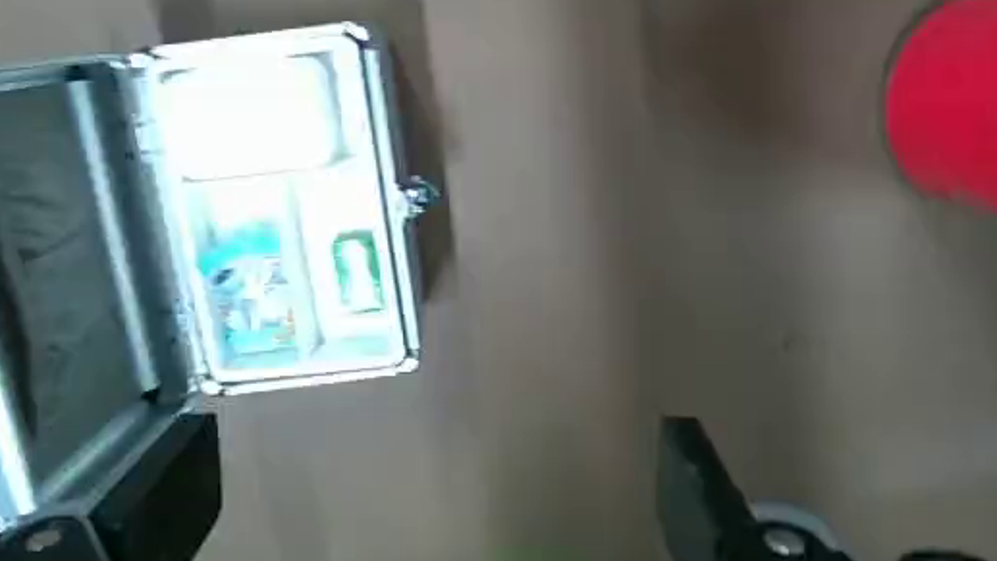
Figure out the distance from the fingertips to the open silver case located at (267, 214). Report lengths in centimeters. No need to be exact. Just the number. 41
